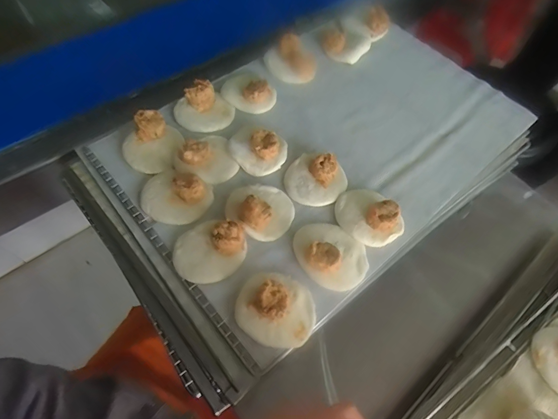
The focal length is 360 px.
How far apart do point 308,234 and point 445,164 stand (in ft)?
0.80

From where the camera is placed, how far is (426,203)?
496mm

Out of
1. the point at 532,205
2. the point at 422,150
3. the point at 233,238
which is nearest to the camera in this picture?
the point at 233,238

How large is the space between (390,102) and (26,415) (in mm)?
587

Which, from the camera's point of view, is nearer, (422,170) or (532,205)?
(422,170)

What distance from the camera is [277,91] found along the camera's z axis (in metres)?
0.58

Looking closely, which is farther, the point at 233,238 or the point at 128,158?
the point at 128,158

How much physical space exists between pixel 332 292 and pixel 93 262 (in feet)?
4.06

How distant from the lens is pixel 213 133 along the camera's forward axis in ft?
1.73

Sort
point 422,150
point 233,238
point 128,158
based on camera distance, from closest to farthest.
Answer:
point 233,238
point 128,158
point 422,150

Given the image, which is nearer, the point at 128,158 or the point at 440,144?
the point at 128,158

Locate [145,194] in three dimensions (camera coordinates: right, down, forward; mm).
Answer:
(-173, -19, 463)

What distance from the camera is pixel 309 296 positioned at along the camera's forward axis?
41.3 cm

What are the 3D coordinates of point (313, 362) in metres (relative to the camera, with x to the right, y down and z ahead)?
(0.045, 0.200, 0.468)

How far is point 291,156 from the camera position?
51.3cm

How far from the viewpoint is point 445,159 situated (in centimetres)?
53.7

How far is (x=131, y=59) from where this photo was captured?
0.93m

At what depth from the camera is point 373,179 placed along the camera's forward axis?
505mm

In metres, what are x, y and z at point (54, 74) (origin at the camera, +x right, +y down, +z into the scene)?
(-0.467, -0.281, 0.745)

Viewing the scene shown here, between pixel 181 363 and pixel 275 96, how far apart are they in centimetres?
40.1

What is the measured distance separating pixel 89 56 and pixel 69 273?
0.90m

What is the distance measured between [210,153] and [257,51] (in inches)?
12.72

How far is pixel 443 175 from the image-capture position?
524 mm
